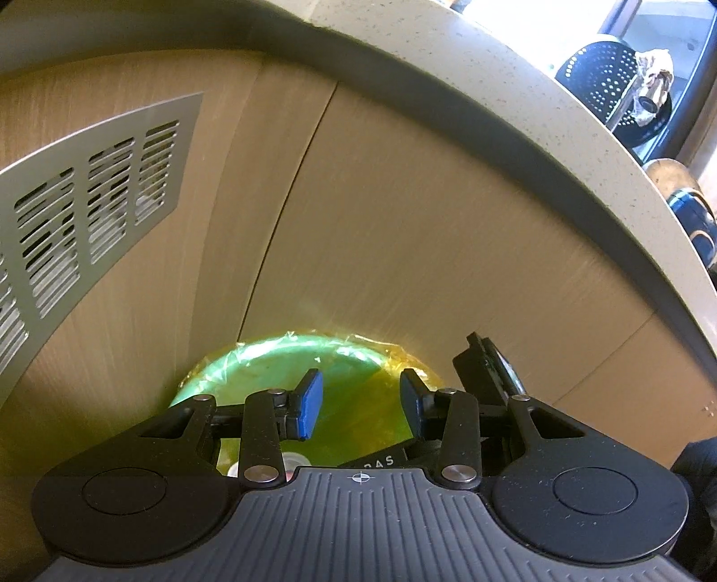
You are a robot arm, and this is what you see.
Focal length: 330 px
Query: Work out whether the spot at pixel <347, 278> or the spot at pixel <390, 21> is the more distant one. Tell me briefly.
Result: That would be the spot at pixel <347, 278>.
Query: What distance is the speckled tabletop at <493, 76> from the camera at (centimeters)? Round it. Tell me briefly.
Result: Maybe 16 centimeters.
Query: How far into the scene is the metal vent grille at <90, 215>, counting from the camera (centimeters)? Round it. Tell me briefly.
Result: Roughly 10 centimeters.
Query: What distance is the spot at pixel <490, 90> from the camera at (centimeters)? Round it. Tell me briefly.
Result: 17 centimeters, roughly.
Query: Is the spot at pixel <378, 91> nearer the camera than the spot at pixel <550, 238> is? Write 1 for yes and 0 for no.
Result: 1
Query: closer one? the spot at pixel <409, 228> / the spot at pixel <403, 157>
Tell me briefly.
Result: The spot at pixel <403, 157>, by the look of it.
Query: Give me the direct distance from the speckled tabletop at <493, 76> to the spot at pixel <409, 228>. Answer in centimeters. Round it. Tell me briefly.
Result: About 14 centimeters.
